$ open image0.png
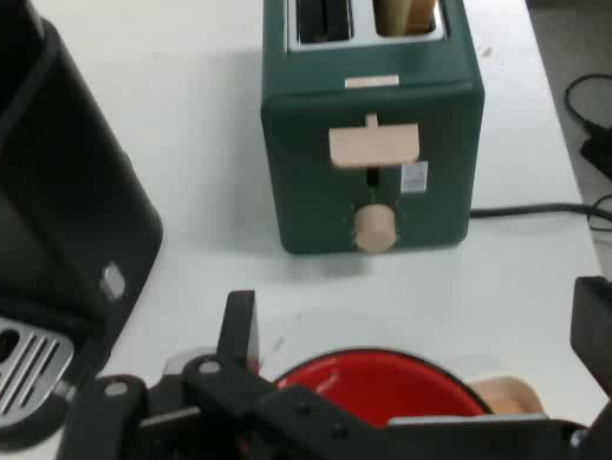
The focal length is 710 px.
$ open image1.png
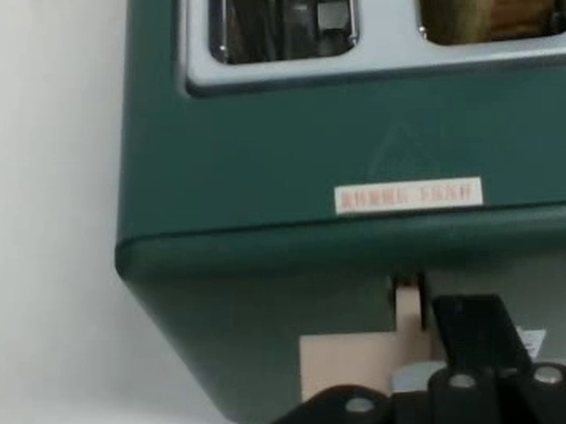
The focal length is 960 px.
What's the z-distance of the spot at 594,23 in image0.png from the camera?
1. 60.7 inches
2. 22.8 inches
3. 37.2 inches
1. 60.7 inches
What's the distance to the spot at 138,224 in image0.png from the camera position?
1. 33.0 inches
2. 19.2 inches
2. 19.2 inches
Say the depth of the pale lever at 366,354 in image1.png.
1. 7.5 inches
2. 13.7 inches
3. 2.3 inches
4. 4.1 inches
1. 7.5 inches
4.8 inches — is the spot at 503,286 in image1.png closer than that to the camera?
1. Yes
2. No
2. No
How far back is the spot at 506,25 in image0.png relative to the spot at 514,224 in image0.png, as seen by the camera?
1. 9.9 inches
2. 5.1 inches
2. 5.1 inches
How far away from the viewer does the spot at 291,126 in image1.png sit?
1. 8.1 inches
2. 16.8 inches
1. 8.1 inches
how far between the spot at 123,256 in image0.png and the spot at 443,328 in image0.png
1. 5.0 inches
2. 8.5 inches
2. 8.5 inches
